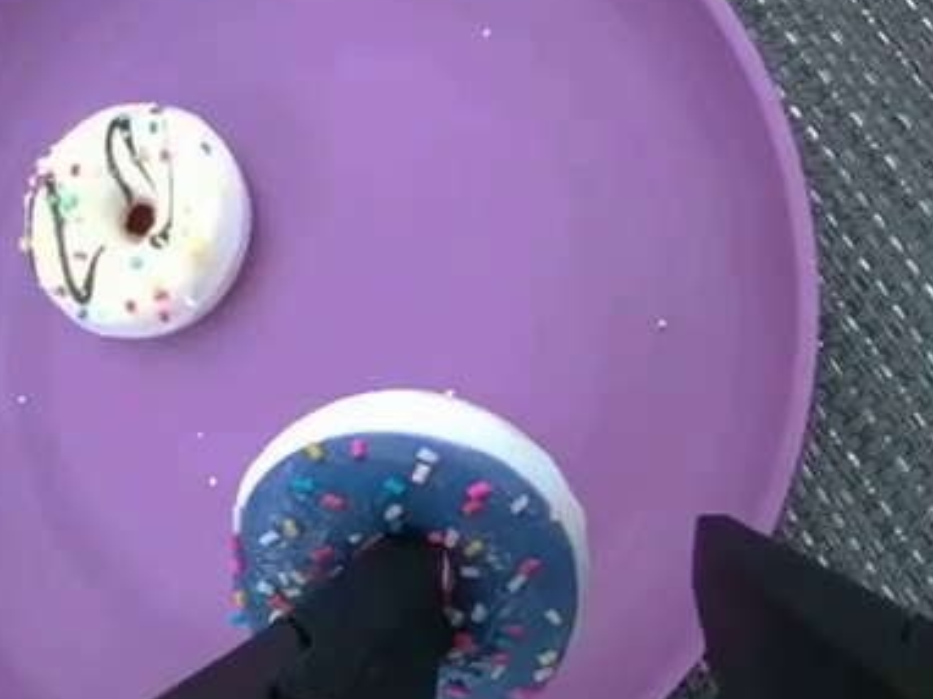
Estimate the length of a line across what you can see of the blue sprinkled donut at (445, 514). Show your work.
Physical span ~ 4.5 cm
Edges: (259, 457), (571, 639)
Span in pixels = sqrt((571 - 259)**2 + (639 - 457)**2) = 361 px
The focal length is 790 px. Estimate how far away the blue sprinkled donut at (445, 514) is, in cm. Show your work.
Depth = focal length * physical span / span in pixels = 790 * 4.5 / 361 = 9.8 cm
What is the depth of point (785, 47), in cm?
15.0
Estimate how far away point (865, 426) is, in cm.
14.3
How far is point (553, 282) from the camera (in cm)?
15.1
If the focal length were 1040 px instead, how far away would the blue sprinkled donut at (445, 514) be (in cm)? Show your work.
Depth = focal length * physical span / span in pixels = 1040 * 4.5 / 361 = 13.0 cm
